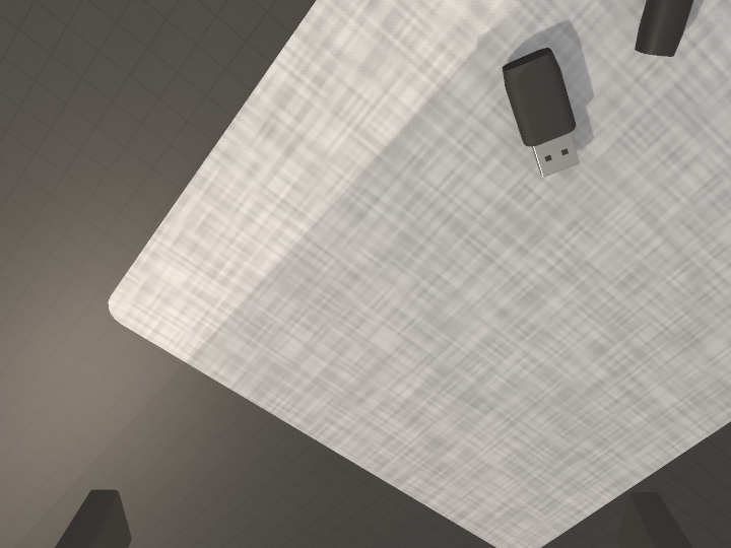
Project the fingertip-to-plug located at (542,110) vector onto the approach axis: how long is it in centimeters? Use a full sentence.
The axial distance from the jaws to the plug located at (542,110) is 11.8 cm.

would 7 cm of forward travel leave the gripper short of the point at (668,291)
Yes

In the direction the gripper is pointing, how far off is the point at (67,205) in centimeters? Use a full sentence.
Projected onto the approach axis, the distance from the fingertips to the point at (67,205) comes to 13.3 cm.

What left-right shift would put the TCP in line with the plug located at (542,110) in centimeters? Use a full sentence.
Compared with the fingertips, the plug located at (542,110) sits off to the side by 5.1 cm to the right.

Could you tell me how far to the left or right the point at (67,205) is from the fingers in centimeters? Use a full sentence.
Lining my fingers up with the point at (67,205) takes a sideways move of 10.8 cm to the left.

In this picture, the point at (668,291) is left of the gripper or right? Use a full sentence.
For alignment with the point at (668,291), the direction of travel is right.

